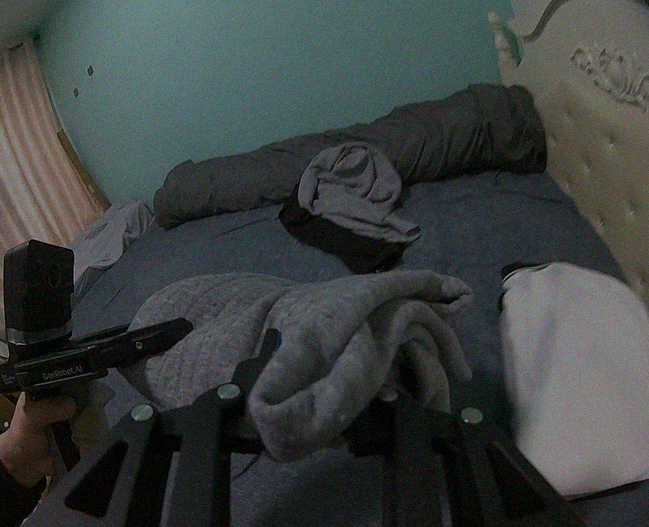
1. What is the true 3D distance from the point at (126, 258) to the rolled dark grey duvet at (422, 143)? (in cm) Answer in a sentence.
The direct distance between the point at (126, 258) and the rolled dark grey duvet at (422, 143) works out to 144.2 centimetres.
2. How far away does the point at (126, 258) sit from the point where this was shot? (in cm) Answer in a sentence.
The photo places the point at (126, 258) at a depth of 119.9 centimetres.
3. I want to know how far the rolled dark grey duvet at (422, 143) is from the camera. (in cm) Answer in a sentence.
The rolled dark grey duvet at (422, 143) is at a depth of 84.5 centimetres.
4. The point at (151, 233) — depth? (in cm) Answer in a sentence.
The estimated depth of the point at (151, 233) from the camera is 133.8 centimetres.
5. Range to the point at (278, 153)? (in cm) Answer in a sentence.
The point at (278, 153) has a depth from the camera of 111.8 centimetres.
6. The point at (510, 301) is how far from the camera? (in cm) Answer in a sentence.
By my estimate, the point at (510, 301) is 38.6 centimetres from the camera.
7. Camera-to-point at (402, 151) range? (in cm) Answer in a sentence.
The point at (402, 151) lies at roughly 87.6 centimetres from the camera.
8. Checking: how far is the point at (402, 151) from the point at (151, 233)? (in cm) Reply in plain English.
Straight-line distance, the point at (402, 151) to the point at (151, 233): 130.8 centimetres.
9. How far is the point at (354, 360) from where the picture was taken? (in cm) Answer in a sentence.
The point at (354, 360) lies at roughly 8.0 centimetres from the camera.
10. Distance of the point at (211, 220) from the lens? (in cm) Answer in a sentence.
The camera is separated from the point at (211, 220) by 118.6 centimetres.
